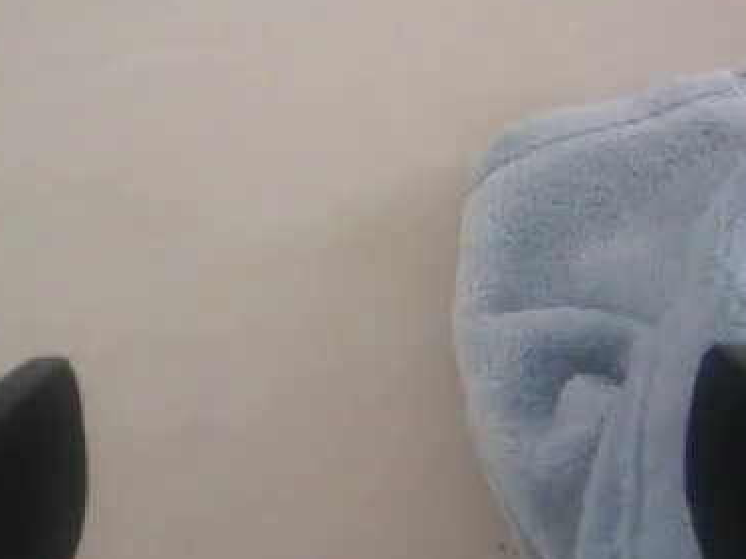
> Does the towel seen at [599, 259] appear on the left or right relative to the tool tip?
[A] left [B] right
[B]
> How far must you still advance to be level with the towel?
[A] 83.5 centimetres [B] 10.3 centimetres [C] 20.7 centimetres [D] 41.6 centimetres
[C]
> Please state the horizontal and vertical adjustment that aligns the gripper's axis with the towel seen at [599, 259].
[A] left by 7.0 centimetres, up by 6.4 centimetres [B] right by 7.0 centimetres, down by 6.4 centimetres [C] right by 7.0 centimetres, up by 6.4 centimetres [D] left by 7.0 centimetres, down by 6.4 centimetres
[B]
